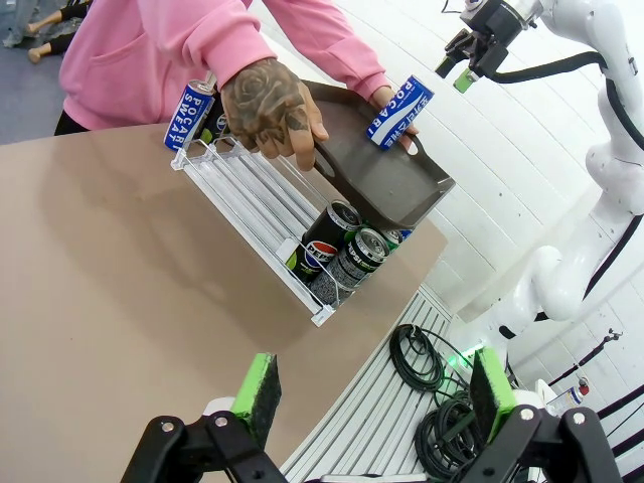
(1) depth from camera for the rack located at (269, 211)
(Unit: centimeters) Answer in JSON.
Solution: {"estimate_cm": 65.8}
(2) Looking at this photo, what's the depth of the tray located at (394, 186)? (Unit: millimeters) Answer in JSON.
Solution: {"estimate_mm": 544}
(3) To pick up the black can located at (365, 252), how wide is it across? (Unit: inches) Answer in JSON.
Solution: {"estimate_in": 1.9}
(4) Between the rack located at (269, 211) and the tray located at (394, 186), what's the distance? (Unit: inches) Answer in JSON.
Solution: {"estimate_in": 9.4}
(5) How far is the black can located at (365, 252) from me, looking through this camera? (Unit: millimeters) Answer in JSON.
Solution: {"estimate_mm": 487}
